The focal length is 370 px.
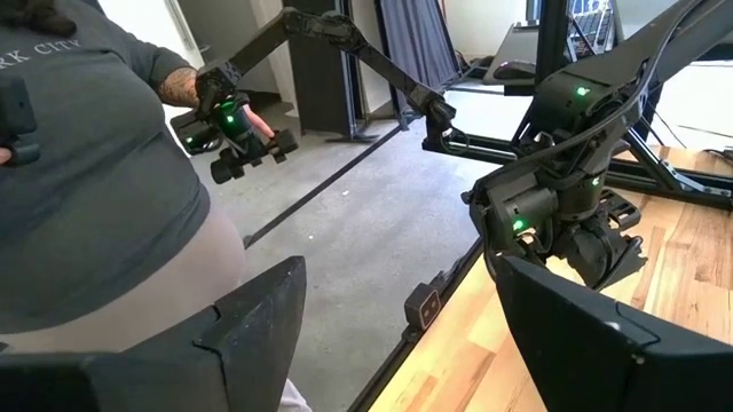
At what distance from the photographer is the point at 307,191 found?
2482 mm

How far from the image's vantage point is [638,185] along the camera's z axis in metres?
0.663

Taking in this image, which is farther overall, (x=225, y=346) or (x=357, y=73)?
(x=357, y=73)

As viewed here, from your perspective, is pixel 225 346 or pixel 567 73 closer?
pixel 225 346

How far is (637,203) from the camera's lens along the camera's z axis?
64.5 cm

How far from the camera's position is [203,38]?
3678mm

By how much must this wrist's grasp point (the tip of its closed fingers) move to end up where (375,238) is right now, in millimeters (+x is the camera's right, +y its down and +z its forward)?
(-4, 153, 1867)

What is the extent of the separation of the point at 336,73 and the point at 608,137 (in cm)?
267.6

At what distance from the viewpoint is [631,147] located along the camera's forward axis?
0.629m

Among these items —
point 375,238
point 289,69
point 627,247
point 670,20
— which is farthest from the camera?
point 289,69

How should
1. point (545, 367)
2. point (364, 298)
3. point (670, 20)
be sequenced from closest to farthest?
point (545, 367)
point (670, 20)
point (364, 298)

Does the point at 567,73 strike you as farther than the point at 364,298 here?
No

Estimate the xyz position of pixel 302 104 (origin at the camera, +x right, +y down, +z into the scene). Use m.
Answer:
(-0.595, -0.852, 3.108)

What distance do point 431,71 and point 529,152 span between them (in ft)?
10.273

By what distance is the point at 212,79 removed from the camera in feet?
1.741

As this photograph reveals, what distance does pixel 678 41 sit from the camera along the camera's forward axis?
311mm

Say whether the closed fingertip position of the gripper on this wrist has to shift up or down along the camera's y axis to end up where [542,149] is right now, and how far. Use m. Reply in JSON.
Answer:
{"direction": "up", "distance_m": 0.071}

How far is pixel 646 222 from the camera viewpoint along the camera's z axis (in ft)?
1.986

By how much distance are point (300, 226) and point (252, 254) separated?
31.5 centimetres

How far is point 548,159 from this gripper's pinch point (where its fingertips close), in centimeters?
27.5

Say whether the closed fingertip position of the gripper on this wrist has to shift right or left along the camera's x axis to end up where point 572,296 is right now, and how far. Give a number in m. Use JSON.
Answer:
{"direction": "right", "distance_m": 0.031}

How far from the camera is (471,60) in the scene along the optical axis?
11.734ft

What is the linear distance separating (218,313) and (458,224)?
6.337ft

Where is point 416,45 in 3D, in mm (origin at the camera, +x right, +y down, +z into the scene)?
(345, -1314, 3016)

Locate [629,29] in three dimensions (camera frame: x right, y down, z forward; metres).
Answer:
(0.647, -0.450, 0.931)

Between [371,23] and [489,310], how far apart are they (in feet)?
8.780

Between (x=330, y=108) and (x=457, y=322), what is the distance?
2.673 m
